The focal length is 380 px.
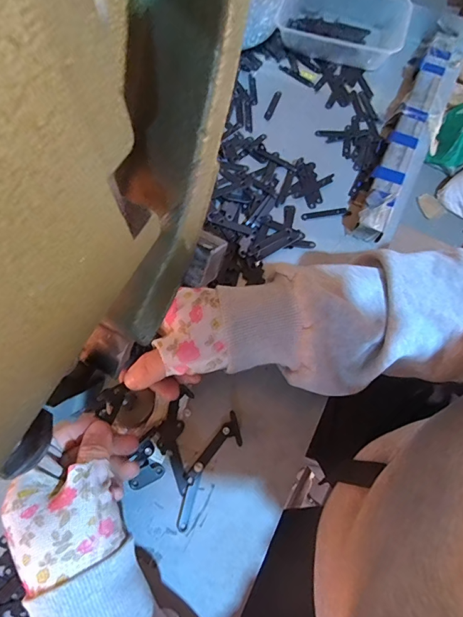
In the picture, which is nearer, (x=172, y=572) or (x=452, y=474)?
(x=452, y=474)

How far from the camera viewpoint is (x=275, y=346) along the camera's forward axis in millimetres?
266

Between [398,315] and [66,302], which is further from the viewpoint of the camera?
[398,315]

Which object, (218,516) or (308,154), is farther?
(308,154)

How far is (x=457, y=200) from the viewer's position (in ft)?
4.588

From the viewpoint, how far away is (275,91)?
1.561ft

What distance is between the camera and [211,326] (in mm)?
253

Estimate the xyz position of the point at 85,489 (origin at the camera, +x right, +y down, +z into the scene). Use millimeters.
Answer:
(-89, 110, 229)

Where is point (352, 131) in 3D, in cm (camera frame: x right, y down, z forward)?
(14.5, -21.1, 45.0)

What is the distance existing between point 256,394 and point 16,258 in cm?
28.5

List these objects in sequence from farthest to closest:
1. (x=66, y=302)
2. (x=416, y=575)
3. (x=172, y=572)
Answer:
(x=172, y=572) > (x=416, y=575) > (x=66, y=302)

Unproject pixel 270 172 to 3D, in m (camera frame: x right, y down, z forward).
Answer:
(0.044, -0.153, 0.423)

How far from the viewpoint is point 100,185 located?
0.090 meters

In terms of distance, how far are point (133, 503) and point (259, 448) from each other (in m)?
0.111

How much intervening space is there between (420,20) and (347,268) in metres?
0.443

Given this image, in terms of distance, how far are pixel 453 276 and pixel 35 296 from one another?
277 mm

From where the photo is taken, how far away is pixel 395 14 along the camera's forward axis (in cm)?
49.6

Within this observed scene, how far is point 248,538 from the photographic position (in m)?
0.298

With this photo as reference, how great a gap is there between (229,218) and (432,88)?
308 mm

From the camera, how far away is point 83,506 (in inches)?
8.80

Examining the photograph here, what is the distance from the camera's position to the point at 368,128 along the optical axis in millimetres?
453

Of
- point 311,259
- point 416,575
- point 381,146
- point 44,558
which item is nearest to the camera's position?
point 44,558

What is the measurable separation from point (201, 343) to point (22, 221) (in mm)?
185
